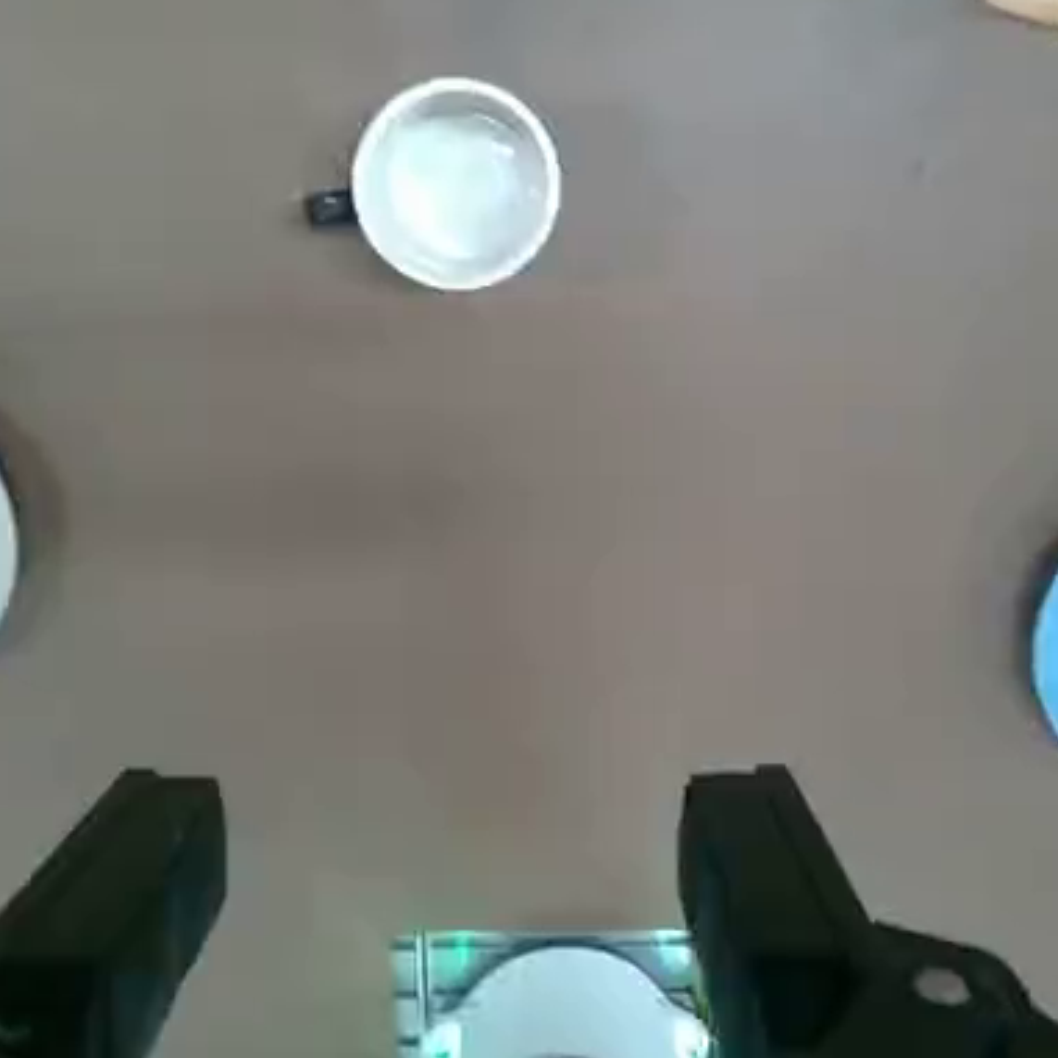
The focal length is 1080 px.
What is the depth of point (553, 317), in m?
0.598
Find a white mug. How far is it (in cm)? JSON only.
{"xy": [454, 192], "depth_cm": 56.8}
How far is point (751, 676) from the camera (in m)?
0.656
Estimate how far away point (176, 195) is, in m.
0.583
